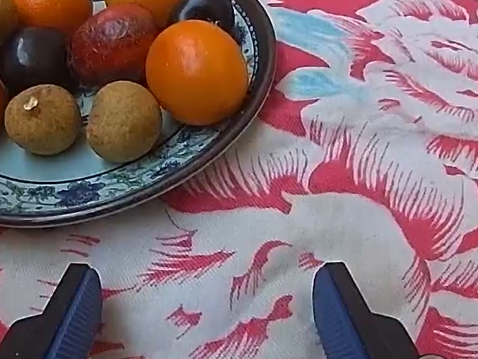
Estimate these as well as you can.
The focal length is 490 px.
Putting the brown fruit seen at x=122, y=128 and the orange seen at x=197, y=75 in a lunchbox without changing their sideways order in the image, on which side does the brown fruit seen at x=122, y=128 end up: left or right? left
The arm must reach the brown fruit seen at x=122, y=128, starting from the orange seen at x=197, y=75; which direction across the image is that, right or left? left
